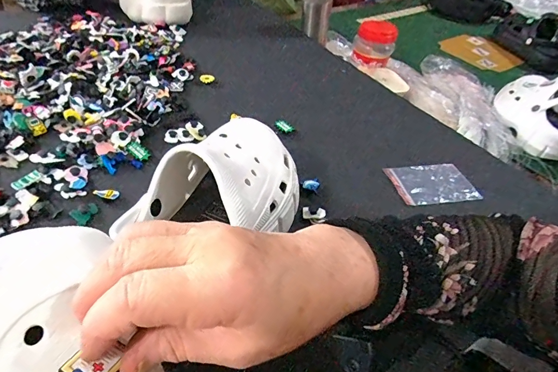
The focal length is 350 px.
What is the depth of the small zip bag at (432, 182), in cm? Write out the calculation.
Edges: (383, 169), (482, 198)
True size ≈ 14.0 cm
Apparent size = √((482 − 383)² + (198 − 169)²) = 103 px
Distance from the camera = focal length × true size / apparent size = 350 × 14.0 / 103 = 47.6 cm
